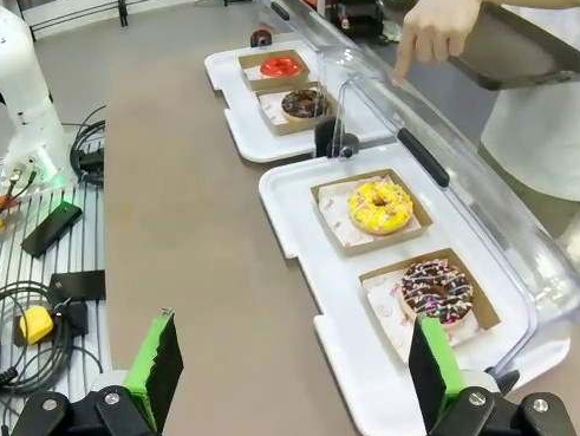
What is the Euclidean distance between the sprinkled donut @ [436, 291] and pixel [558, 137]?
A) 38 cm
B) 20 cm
A

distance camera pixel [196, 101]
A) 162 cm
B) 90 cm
B

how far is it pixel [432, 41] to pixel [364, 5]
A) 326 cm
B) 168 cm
A

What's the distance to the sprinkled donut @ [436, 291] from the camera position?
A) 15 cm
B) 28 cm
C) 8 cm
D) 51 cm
D

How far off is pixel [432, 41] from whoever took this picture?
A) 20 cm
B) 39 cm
B

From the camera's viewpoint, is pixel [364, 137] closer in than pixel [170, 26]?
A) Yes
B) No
A

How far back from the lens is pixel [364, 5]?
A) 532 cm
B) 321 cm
B

